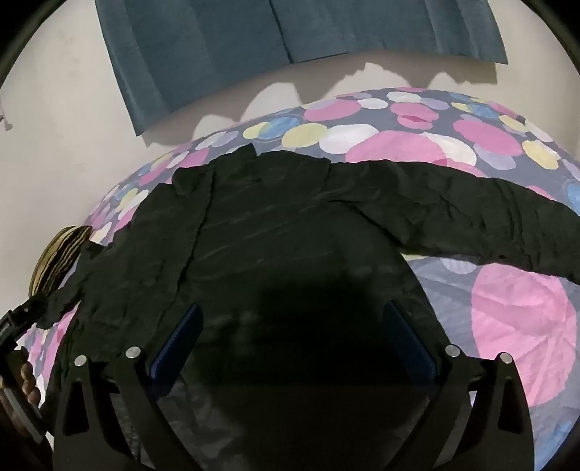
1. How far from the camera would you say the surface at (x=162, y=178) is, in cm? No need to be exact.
roughly 53 cm
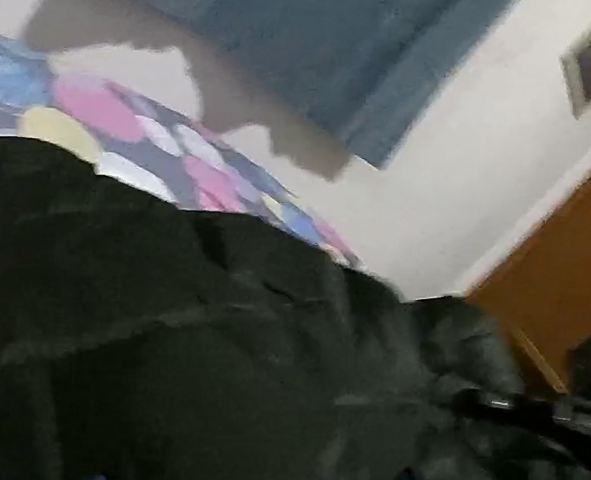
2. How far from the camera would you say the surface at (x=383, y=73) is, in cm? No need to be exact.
roughly 105 cm
